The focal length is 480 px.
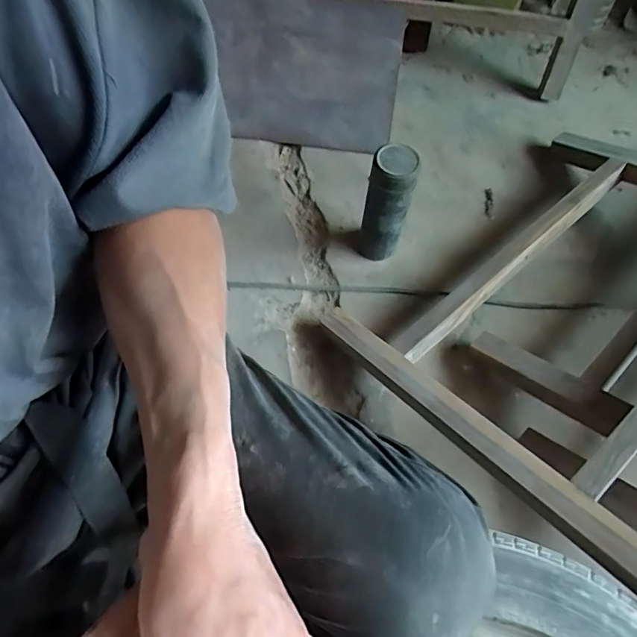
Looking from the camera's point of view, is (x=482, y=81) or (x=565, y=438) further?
(x=482, y=81)

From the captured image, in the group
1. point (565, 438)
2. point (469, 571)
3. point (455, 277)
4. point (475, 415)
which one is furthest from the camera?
point (455, 277)

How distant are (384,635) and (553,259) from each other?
822 millimetres

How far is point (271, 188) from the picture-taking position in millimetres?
918

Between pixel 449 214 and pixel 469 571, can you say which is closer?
pixel 469 571

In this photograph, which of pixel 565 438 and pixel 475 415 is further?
pixel 565 438

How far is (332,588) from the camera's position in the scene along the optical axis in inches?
9.98

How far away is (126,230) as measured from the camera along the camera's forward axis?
28.6 cm

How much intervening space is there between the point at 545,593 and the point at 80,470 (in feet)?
1.412

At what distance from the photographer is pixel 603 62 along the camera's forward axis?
4.190 feet

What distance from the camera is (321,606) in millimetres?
258

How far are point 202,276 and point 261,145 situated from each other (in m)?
0.748

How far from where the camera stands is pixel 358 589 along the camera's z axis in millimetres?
246

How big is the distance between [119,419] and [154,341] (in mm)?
125

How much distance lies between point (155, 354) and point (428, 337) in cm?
52.3

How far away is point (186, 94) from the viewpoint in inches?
10.77

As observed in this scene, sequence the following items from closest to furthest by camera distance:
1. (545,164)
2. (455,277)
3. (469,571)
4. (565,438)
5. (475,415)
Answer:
(469,571) < (475,415) < (565,438) < (455,277) < (545,164)

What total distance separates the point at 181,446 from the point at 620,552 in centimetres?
50.3

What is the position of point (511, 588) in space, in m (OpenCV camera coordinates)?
(0.184, 0.258, 0.458)

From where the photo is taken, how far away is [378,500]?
26.1 centimetres

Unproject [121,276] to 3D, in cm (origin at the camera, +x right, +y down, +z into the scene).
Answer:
(-11.7, -2.5, 28.6)

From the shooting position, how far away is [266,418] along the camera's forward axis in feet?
1.009

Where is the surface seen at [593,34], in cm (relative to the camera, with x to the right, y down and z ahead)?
(78.5, -81.1, 137.3)
